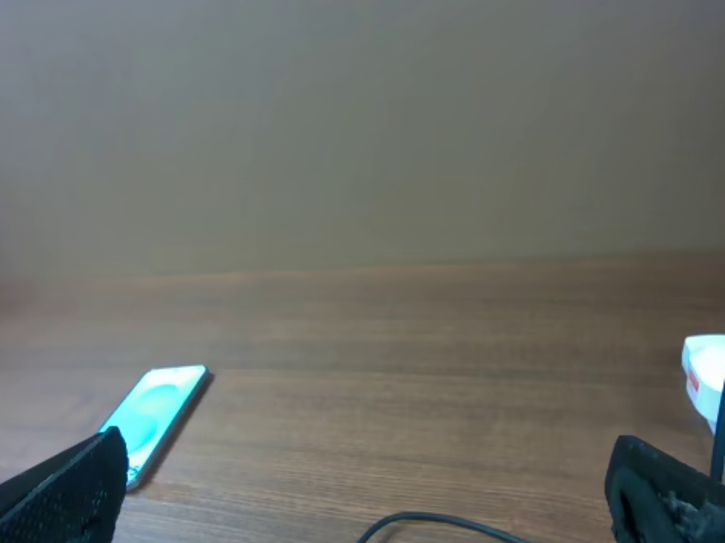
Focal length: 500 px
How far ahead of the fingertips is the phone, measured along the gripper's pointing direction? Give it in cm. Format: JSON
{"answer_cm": 27.4}
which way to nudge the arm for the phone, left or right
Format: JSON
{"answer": "left"}
